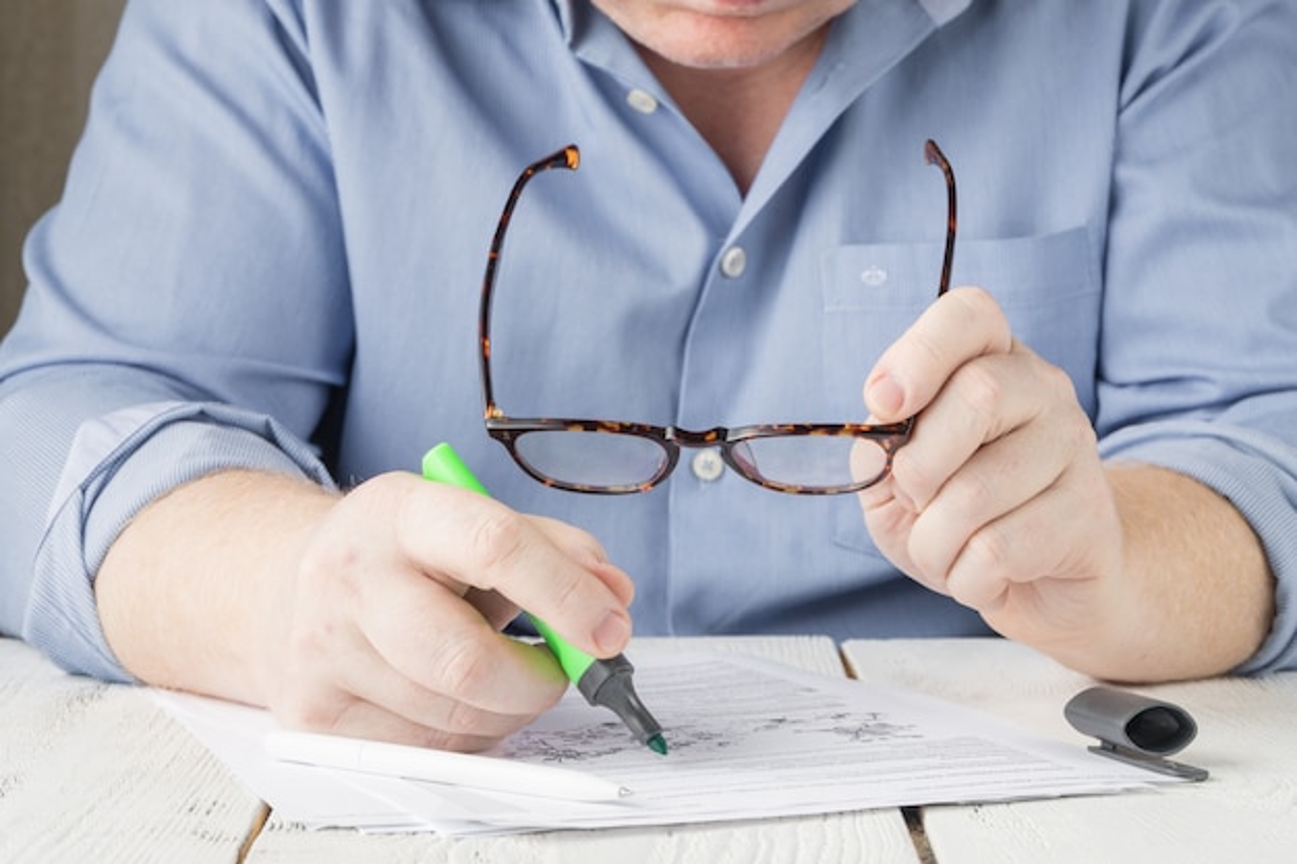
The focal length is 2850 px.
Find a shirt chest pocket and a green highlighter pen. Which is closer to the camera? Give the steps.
Shirt chest pocket: at (908, 286), depth: about 117.8 cm
Green highlighter pen: at (568, 655), depth: about 85.9 cm
Comparison: 85.9 < 117.8
Closer: green highlighter pen
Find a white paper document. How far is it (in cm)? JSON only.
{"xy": [707, 759], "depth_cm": 86.1}
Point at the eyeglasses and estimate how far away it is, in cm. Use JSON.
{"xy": [661, 444], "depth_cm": 91.8}
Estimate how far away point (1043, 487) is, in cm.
90.6
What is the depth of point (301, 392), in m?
1.185
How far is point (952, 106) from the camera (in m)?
1.197
